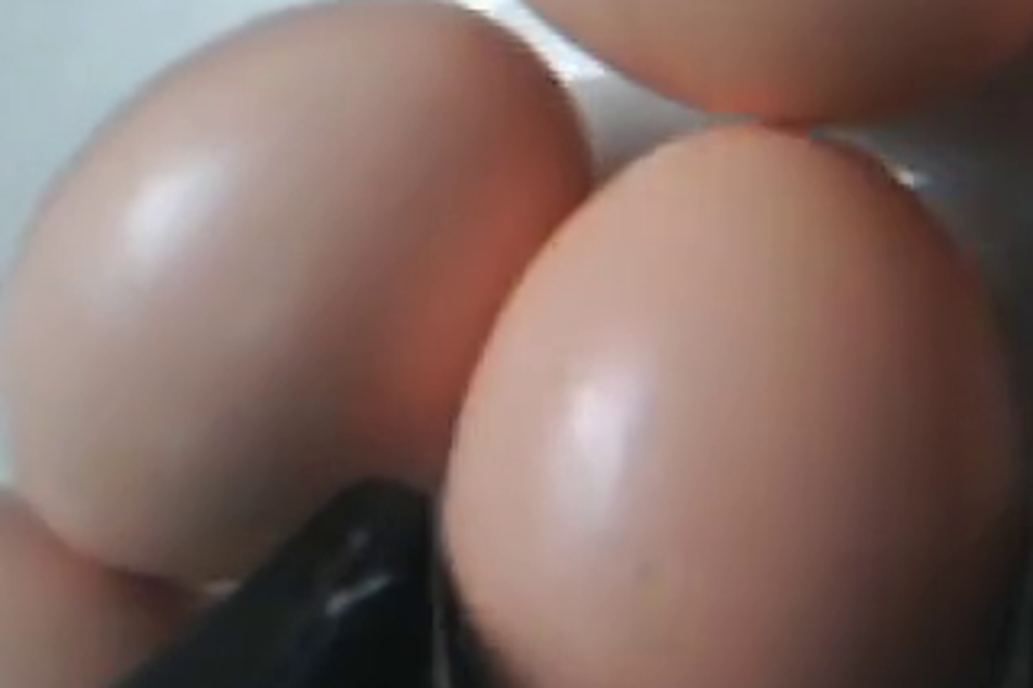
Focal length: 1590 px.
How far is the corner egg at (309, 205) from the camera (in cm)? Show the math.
Real size ≈ 5.0 cm
Edge pixels: (122, 567), (417, 0)
Apparent size = √((417 - 122)² + (567 - 0)²) = 639 px
Distance from the camera = focal length · real size / apparent size = 1590 · 5.0 / 639 = 12.4 cm
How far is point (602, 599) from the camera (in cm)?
9.5
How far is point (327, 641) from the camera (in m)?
0.093
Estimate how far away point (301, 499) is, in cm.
12.3
